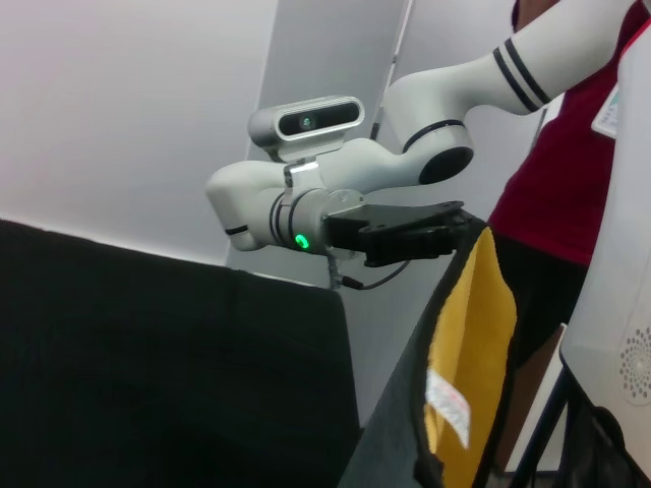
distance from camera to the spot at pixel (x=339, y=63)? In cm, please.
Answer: Approx. 107.8 cm
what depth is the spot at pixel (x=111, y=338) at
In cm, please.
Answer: Approx. 75.8 cm
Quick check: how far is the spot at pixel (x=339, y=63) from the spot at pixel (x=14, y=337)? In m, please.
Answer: Approx. 0.675 m
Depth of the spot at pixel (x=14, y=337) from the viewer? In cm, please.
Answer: Approx. 71.6 cm
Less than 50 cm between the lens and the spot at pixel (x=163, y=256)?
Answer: No
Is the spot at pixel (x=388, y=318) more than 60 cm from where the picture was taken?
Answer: Yes
